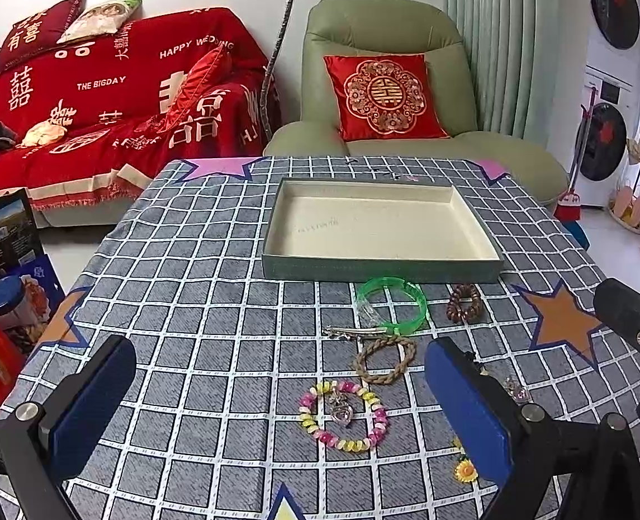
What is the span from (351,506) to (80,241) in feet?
5.118

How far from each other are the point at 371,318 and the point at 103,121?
1.709m

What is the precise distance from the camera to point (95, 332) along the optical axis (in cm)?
30.8

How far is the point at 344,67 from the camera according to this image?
1.164m

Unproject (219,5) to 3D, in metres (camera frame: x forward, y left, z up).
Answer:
(1.429, 0.500, 1.370)

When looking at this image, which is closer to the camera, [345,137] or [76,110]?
[345,137]

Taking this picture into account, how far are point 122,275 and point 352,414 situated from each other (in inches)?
12.64

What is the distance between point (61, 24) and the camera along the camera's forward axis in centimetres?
116.1

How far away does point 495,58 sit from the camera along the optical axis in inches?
46.03

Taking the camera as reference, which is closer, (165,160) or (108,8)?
(165,160)

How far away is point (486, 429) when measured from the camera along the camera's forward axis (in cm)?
7.1

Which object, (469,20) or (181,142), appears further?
(469,20)

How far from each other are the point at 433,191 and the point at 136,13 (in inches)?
76.56

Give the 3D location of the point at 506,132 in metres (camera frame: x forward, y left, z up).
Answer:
(1.246, -0.812, 0.519)

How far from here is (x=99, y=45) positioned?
1.261 meters

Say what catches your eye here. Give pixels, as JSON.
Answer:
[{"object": "pastel bead bracelet", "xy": [344, 414]}]

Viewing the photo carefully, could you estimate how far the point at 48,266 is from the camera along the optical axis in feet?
1.749

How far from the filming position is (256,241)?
0.456 m
